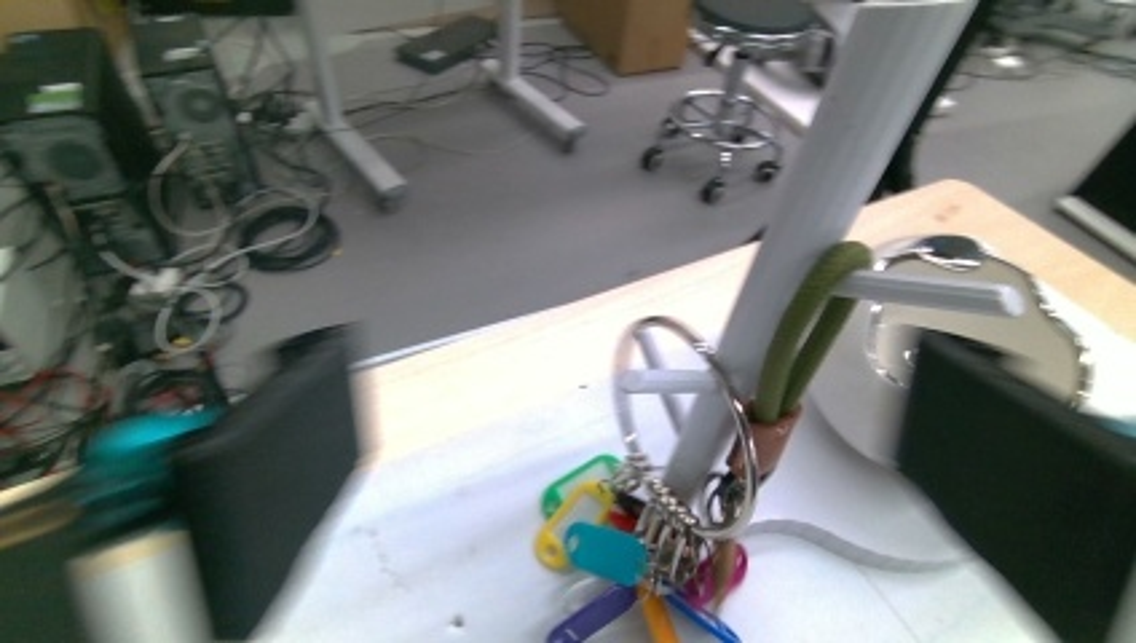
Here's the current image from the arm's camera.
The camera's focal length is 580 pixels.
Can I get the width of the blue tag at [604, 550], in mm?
22 mm
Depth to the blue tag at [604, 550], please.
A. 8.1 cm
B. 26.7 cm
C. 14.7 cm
B
